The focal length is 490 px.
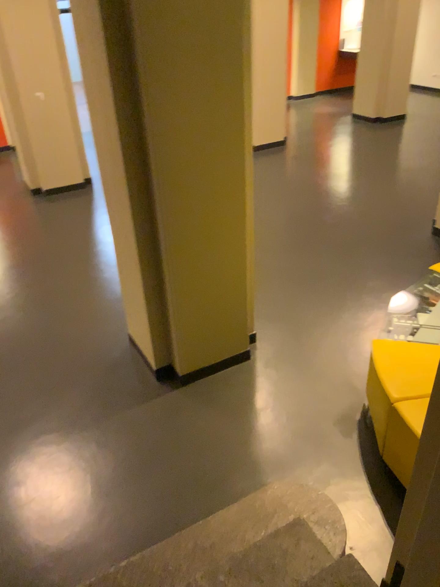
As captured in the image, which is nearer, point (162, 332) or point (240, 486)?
point (240, 486)

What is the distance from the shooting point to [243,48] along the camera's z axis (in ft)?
8.16

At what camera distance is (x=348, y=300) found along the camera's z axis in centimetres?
409

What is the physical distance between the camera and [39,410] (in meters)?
3.19

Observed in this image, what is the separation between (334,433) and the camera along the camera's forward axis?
9.55ft

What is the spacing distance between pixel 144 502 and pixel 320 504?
92cm

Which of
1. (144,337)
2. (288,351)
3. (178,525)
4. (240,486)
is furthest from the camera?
(288,351)

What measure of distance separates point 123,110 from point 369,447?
228cm

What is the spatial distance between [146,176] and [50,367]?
1699 millimetres

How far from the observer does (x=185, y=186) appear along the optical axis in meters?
2.67

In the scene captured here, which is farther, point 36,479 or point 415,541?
point 36,479

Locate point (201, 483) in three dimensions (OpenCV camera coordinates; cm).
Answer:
(-9, 106, 265)

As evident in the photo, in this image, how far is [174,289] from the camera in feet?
9.73

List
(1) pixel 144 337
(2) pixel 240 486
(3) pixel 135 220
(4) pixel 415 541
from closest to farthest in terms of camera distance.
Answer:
(4) pixel 415 541, (2) pixel 240 486, (3) pixel 135 220, (1) pixel 144 337

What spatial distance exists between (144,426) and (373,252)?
2890 mm

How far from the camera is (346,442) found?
2.85 meters

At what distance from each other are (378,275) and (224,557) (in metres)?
2.99

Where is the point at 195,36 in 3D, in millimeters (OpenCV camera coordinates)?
(-115, -1189, 2324)

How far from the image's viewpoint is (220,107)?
2559 mm

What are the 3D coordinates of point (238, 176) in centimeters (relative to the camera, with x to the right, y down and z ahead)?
(11, -64, 282)

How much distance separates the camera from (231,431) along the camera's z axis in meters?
2.97

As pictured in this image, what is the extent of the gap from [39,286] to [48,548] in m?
2.63
